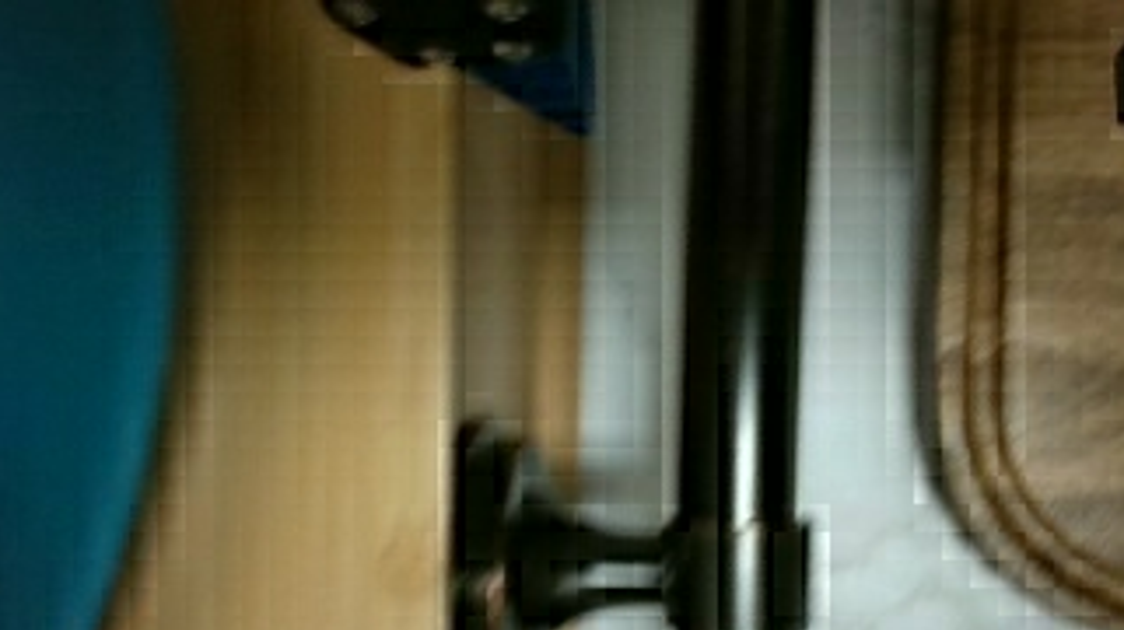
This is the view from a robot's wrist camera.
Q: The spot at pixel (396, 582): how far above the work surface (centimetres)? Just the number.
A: 13.2
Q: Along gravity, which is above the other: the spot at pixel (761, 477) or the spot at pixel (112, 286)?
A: spot at pixel (112, 286)
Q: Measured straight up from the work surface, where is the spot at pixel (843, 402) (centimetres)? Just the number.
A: 0.0
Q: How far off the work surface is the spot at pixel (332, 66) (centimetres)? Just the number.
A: 13.1
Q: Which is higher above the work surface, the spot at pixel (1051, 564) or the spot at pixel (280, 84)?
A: spot at pixel (280, 84)
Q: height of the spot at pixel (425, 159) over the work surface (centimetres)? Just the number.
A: 13.0
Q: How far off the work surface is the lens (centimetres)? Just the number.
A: 27.4
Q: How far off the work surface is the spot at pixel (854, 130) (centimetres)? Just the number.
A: 0.0
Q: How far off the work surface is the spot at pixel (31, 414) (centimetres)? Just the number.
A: 14.4
